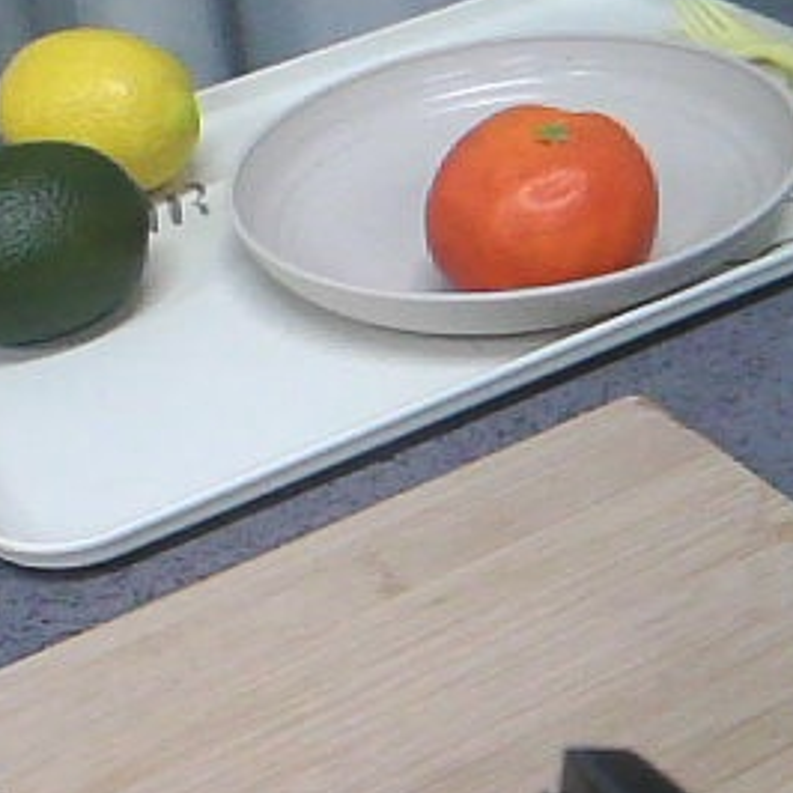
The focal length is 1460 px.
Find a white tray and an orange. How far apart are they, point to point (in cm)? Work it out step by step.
White tray: pixel (87, 451), depth ≈ 45.4 cm
Orange: pixel (544, 198), depth ≈ 43.0 cm
Gap in the image plane ≈ 15.5 cm
Depth gap = 45.4 - 43.0 = 2.4 cm
Straight-line distance = √(gap in the image plane² + depth gap²) = √(15.5² + 2.4²) = 15.7 cm
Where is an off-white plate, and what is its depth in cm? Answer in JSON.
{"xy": [332, 183], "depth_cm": 56.8}
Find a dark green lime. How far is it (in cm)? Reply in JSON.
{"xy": [22, 251], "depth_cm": 46.7}
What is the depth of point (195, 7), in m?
0.65
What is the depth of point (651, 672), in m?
0.33
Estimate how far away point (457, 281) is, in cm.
45.7
